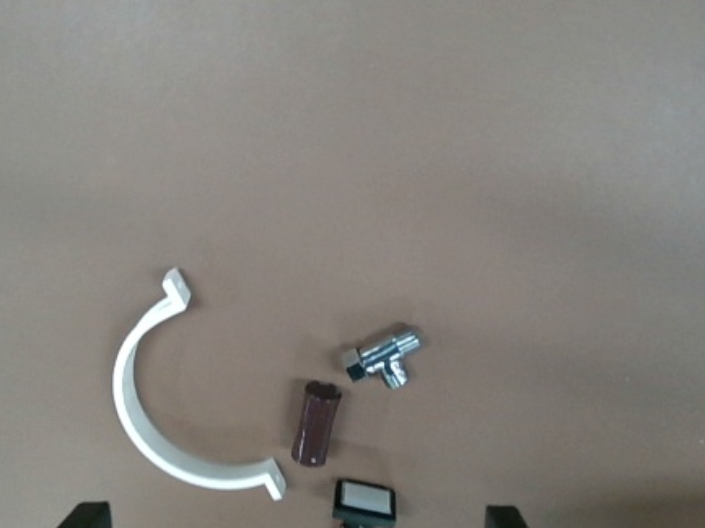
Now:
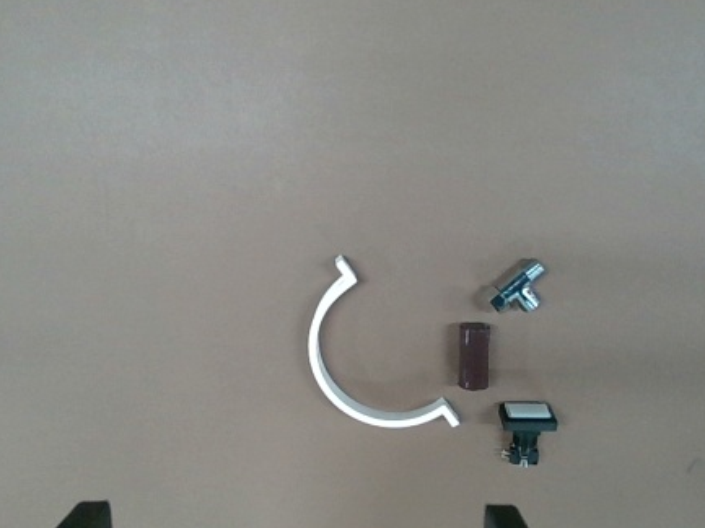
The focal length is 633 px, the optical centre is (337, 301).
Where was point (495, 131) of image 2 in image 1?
[401, 159]
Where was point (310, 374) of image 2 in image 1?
[111, 401]
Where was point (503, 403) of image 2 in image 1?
[342, 480]
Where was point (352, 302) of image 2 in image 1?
[182, 327]
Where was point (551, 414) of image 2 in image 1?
[391, 508]
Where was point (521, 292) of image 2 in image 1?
[387, 364]
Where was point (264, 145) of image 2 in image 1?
[99, 104]
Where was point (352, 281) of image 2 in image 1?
[184, 304]
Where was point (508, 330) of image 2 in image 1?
[364, 400]
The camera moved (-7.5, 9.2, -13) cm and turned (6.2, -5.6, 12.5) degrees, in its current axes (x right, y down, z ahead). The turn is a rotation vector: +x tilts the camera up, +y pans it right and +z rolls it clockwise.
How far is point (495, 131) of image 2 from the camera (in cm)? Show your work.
Same point in image 1: (401, 159)
Lens distortion: small
With the camera's turn undone = (401, 159) rotated by (-6.2, 5.6, -12.5) degrees = (437, 211)
Shift in y = 211 − 131 = 80 px
Pixels from centre = 211 − 301 = -90 px
Depth = (focal length × move down − pixels from centre × move ahead) / shift = (633 × 9.2 − (-90) × (-13)) / 80 = (5823.6 − 1170) / 80 = 4653.6 / 80 = 58.2 cm
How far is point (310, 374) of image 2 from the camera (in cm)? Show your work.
Same point in image 1: (111, 401)
Lens distortion: small
With the camera's turn undone = (111, 401) rotated by (-6.2, 5.6, -12.5) degrees = (207, 509)
Shift in y = 509 − 374 = 135 px
Pixels from centre = 509 − 301 = 208 px
Depth = (focal length × move down − pixels from centre × move ahead) / shift = (633 × 9.2 − 208 × (-13)) / 135 = (5823.6 − (-2704)) / 135 = 8527.6 / 135 = 63.2 cm
